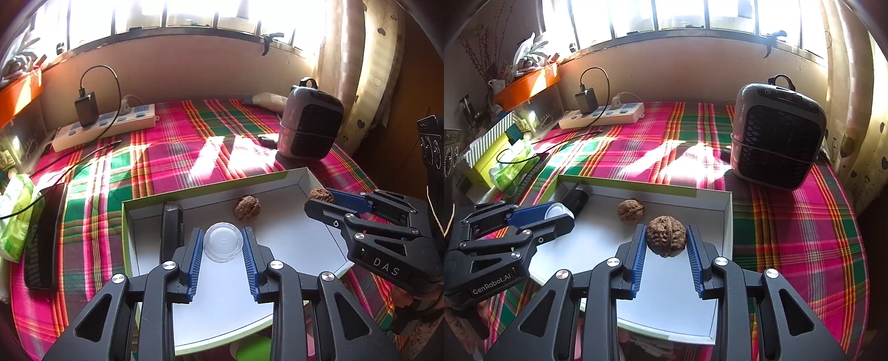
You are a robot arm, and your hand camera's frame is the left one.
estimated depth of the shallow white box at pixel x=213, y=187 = 0.18 metres
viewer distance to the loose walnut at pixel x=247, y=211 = 0.18 metres
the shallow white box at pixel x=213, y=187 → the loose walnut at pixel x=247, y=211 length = 0.04 metres
